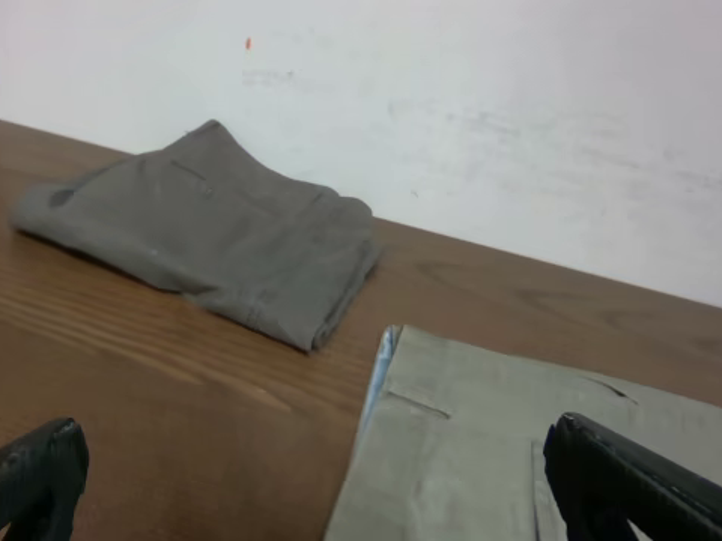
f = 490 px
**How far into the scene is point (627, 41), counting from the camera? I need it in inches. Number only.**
19.7

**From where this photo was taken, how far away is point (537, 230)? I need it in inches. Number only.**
23.8

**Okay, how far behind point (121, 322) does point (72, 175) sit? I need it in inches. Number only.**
6.9

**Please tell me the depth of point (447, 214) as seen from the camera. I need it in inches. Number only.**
23.7

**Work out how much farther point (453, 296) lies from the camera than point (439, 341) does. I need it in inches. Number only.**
2.9

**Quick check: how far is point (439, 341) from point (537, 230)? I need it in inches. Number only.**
10.0

